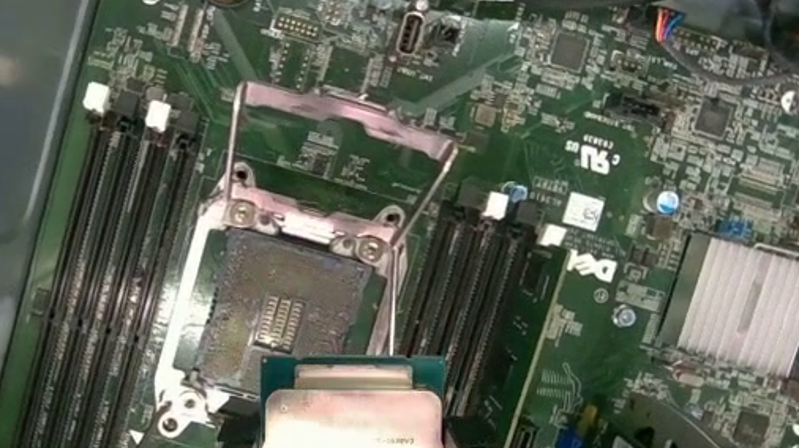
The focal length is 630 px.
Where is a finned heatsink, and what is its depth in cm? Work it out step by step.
Position in the image: (741, 300)
Edge pixels: (723, 362), (759, 249)
Size in the image = √((759 − 723)² + (362 − 249)²) = 119 px
Actual size ≈ 4.2 cm
Distance from the camera = focal length × actual size / size in the image = 630 × 4.2 / 119 = 22.2 cm
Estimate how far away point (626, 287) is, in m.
0.231
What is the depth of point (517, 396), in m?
0.200
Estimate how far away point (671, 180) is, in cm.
22.8
